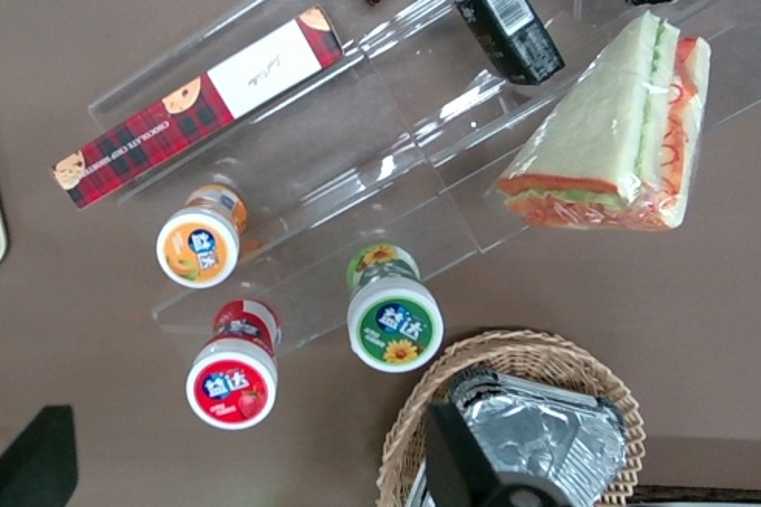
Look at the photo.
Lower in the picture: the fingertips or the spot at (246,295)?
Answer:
In the picture, the fingertips appear lower than the spot at (246,295).
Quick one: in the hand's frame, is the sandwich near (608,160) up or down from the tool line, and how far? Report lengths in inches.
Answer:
Move the gripper 2.2 inches up.
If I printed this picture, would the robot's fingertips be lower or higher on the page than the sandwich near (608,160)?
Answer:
In the picture, the robot's fingertips appear lower than the sandwich near (608,160).
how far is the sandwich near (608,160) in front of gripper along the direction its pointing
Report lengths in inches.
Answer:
I'd say 6.2 inches.
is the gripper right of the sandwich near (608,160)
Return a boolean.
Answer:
False
